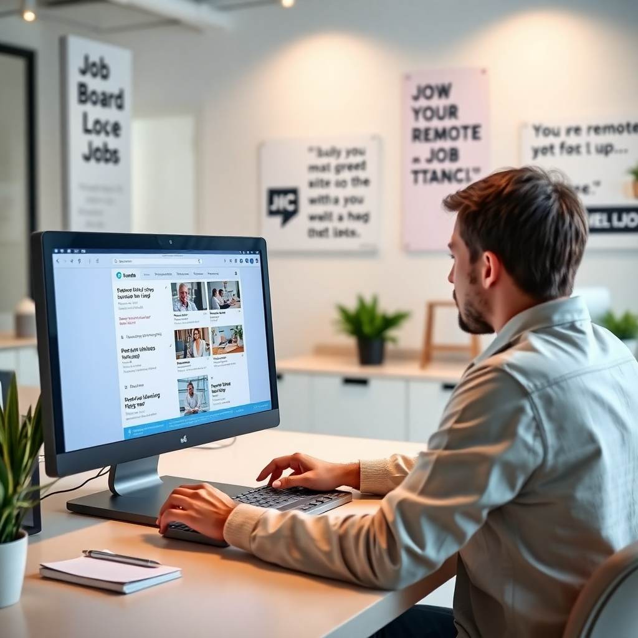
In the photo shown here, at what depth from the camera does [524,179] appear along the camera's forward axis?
1307mm

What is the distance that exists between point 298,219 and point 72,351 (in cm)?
374

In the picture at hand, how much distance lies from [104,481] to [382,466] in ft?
1.77

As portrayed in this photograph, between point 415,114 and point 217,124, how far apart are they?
125 centimetres

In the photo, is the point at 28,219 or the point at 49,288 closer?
the point at 49,288

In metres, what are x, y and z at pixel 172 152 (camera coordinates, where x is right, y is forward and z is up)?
(-0.90, 5.49, 1.03)

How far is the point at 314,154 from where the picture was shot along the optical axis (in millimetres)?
4980

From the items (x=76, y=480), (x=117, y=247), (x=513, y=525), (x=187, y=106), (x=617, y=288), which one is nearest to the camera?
(x=513, y=525)

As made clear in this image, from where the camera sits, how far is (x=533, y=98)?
4445 millimetres

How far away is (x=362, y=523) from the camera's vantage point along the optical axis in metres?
1.21

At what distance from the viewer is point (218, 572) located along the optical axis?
123cm

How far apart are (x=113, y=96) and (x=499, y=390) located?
12.8 ft

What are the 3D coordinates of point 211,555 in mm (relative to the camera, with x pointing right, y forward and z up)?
(-157, 1302, -345)

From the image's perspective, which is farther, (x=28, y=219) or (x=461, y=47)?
(x=28, y=219)

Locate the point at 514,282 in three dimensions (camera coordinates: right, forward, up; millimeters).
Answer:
(289, 1312, 54)

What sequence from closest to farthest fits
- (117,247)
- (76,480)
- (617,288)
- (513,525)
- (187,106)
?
(513,525)
(117,247)
(76,480)
(617,288)
(187,106)

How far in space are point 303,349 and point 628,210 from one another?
191 cm

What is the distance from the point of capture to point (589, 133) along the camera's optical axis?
435 cm

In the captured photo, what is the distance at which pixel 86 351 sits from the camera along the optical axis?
4.50 ft

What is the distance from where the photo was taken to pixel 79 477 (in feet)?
5.81

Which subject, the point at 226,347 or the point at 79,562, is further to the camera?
the point at 226,347

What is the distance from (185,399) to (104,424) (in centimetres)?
18

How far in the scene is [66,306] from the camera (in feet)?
4.41
